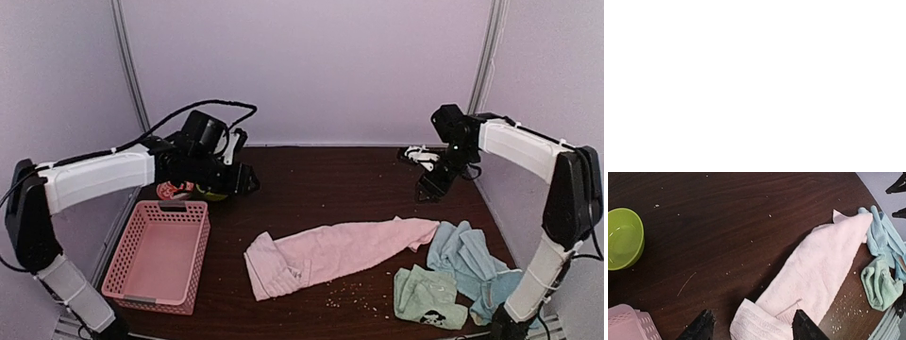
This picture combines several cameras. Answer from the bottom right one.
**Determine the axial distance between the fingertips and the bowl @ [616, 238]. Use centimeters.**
15.9 cm

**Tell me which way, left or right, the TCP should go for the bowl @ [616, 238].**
left

